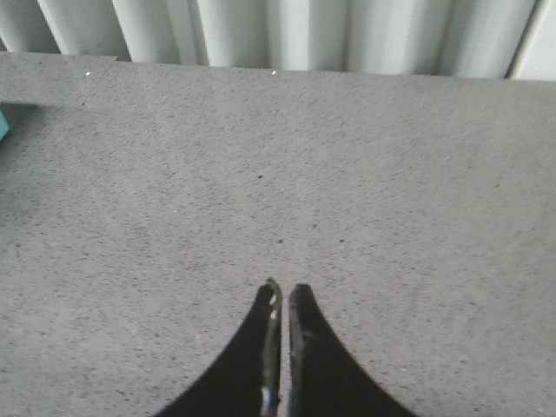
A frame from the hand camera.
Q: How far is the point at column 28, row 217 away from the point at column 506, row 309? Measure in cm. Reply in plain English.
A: A straight line from the point at column 28, row 217 to the point at column 506, row 309 would be 47.8 cm long.
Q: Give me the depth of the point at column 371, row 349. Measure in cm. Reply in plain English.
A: The distance from the camera to the point at column 371, row 349 is 34.8 cm.
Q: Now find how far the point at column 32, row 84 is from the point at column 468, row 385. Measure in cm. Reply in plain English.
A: The straight-line distance between the point at column 468, row 385 and the point at column 32, row 84 is 67.1 cm.
